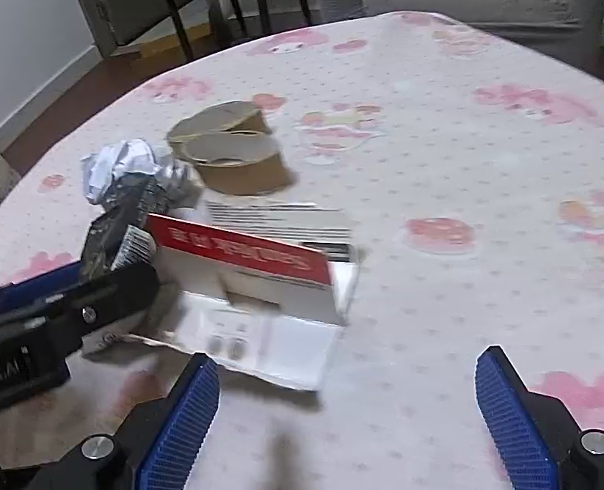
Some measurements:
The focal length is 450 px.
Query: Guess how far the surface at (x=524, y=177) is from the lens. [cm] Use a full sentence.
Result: The photo places the surface at (x=524, y=177) at a depth of 20.4 cm.
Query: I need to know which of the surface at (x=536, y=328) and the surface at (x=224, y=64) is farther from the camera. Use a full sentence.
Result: Between the surface at (x=536, y=328) and the surface at (x=224, y=64), the greater distance from the camera belongs to the surface at (x=224, y=64).
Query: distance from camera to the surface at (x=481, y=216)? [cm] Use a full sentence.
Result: The camera sees the surface at (x=481, y=216) at a depth of 19.4 cm.
